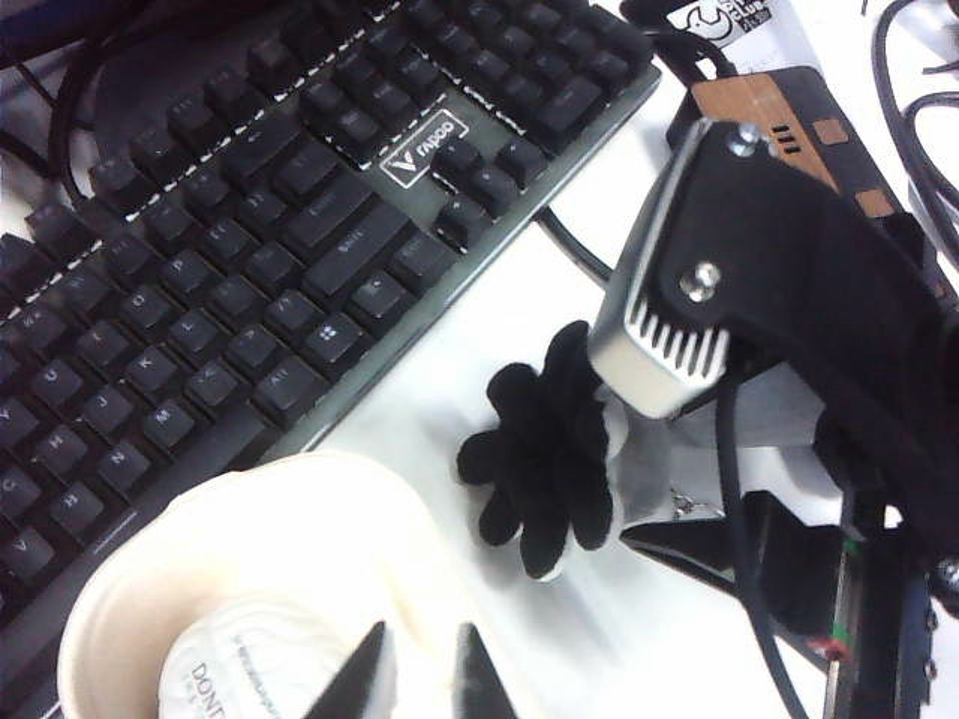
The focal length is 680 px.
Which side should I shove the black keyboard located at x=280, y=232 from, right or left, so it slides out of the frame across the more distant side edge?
left
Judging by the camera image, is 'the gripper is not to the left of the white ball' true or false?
true
